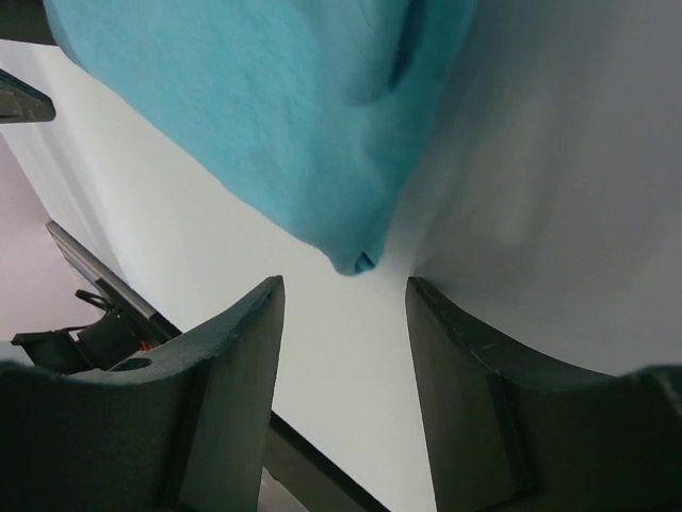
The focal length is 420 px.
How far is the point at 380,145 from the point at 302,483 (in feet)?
1.165

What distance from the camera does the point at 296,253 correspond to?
8.20 inches

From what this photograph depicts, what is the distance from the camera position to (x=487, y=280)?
0.134 metres

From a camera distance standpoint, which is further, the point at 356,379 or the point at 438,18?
the point at 356,379

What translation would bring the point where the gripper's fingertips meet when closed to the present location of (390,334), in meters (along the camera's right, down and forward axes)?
(0.019, 0.020, 0.039)

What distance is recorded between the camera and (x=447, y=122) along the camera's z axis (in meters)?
0.118

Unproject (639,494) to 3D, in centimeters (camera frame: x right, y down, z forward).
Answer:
(2.5, 2.1, 3.4)

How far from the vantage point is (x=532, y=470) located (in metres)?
0.054

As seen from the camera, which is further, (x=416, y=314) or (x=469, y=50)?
(x=416, y=314)

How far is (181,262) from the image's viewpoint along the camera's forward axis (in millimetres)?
335

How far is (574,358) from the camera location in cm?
12.6

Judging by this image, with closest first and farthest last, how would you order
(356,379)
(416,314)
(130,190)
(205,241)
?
(416,314) < (356,379) < (205,241) < (130,190)

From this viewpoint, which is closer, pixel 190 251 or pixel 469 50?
pixel 469 50

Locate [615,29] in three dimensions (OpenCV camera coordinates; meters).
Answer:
(0.054, -0.046, 0.083)

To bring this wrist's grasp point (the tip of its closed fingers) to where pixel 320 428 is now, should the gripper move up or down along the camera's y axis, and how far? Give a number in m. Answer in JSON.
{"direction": "down", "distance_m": 0.110}

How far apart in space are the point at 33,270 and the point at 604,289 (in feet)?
2.923

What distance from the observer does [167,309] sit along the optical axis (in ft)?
1.450

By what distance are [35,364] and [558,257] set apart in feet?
1.808

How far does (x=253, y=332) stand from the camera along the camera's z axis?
3.78 inches

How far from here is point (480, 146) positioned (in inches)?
4.49

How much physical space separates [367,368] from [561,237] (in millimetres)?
133

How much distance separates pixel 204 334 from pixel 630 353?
11.4cm

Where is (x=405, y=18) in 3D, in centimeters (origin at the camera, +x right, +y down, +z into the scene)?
(1.2, -5.3, 9.0)

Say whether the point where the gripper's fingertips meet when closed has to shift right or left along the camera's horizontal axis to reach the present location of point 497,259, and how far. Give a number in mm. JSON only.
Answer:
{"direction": "right", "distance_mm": 47}

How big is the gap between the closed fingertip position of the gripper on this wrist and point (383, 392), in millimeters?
89

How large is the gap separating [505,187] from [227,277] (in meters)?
0.216

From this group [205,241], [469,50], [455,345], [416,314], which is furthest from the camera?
[205,241]
